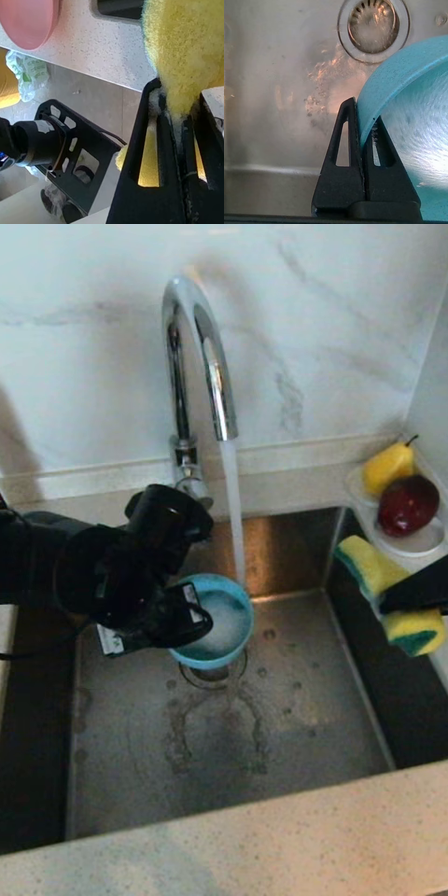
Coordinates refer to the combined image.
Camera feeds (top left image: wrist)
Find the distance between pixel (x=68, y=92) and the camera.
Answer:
That's 210.8cm.
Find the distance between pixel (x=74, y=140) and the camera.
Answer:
That's 66.0cm.
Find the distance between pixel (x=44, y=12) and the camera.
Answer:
That's 58.5cm.
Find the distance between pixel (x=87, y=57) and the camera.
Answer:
That's 55.5cm.
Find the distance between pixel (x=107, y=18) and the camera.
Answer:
That's 50.3cm.
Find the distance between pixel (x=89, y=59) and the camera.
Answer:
That's 55.3cm.
